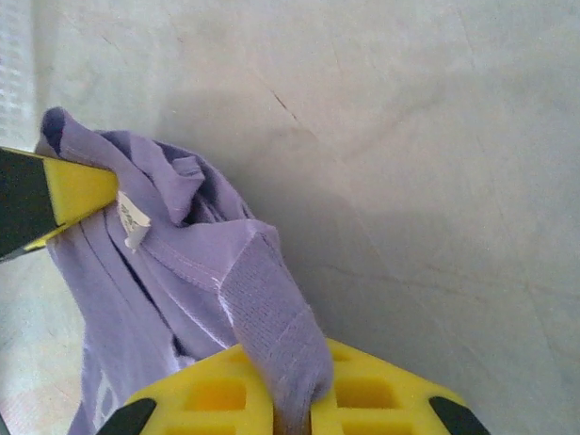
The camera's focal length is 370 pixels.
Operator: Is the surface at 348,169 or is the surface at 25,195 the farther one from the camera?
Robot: I think the surface at 25,195.
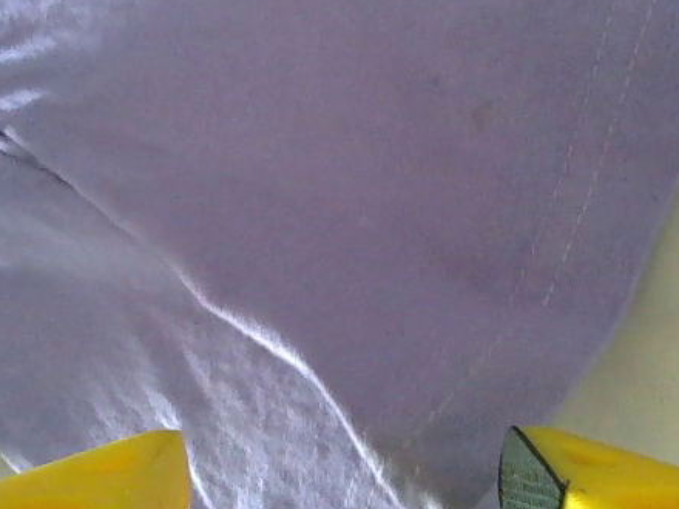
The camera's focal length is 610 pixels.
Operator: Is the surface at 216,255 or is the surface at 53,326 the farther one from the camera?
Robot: I think the surface at 53,326.
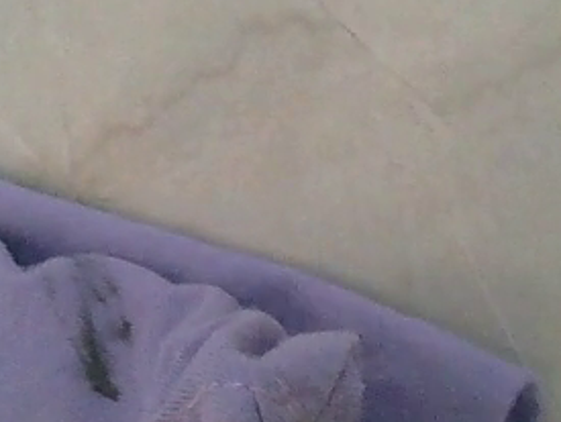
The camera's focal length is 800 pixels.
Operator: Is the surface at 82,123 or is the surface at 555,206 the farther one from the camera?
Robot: I think the surface at 82,123.
